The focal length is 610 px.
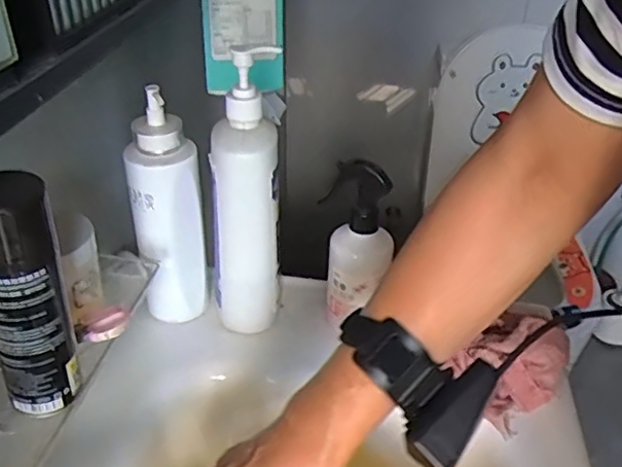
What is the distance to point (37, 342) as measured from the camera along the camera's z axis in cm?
34.4

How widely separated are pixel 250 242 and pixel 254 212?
30mm

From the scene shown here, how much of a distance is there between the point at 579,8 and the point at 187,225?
1.188ft

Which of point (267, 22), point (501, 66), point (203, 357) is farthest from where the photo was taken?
point (501, 66)

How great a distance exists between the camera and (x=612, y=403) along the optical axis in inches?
63.50

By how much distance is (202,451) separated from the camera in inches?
20.71

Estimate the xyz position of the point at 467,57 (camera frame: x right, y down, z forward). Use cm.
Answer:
(37.0, -41.9, 145.8)

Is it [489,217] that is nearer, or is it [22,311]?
[22,311]

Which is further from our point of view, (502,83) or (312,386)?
(502,83)

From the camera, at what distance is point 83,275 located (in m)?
0.437

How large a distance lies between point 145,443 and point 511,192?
35.1 cm

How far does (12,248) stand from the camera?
0.311 metres

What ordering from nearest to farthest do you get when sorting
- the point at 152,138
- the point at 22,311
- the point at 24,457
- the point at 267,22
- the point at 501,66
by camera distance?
the point at 22,311 < the point at 24,457 < the point at 152,138 < the point at 267,22 < the point at 501,66

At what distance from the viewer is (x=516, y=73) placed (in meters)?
1.420

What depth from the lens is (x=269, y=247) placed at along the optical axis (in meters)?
0.549

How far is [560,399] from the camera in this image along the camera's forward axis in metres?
0.524

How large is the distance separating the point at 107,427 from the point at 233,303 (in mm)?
152

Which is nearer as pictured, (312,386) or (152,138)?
(312,386)

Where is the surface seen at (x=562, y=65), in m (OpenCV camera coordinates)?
(0.123, -0.082, 0.302)

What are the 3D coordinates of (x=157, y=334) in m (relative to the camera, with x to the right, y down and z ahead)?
(-0.149, 0.098, 0.588)

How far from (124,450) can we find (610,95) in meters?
0.425

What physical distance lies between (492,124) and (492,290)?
1.178 meters

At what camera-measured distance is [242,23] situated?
67.7 centimetres
